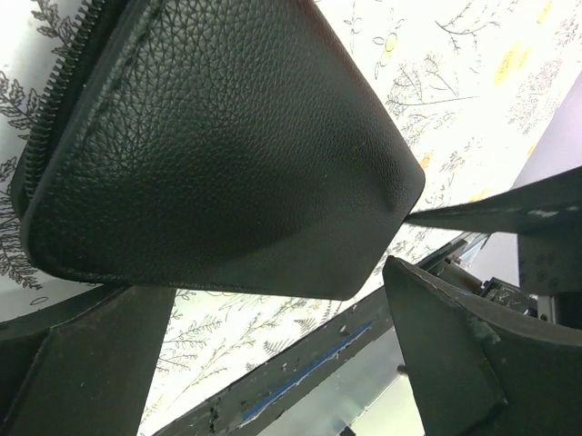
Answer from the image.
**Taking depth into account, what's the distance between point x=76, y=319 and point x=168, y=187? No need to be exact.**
Around 0.04 m

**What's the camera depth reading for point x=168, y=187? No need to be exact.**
Around 0.09 m

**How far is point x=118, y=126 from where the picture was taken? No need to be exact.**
Around 0.08 m

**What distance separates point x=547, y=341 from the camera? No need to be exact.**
Around 0.06 m

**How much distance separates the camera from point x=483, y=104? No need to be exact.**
Around 0.32 m

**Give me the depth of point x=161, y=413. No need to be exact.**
Around 0.21 m

